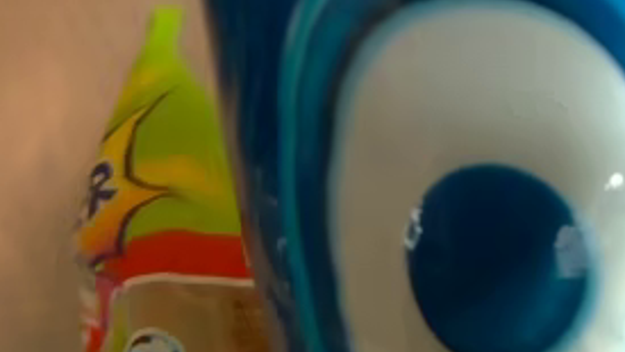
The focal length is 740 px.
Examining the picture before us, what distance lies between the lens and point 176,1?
1.270ft

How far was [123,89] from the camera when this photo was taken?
0.376 metres

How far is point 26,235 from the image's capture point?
15.26 inches

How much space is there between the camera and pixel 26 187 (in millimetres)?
388

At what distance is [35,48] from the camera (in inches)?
15.24
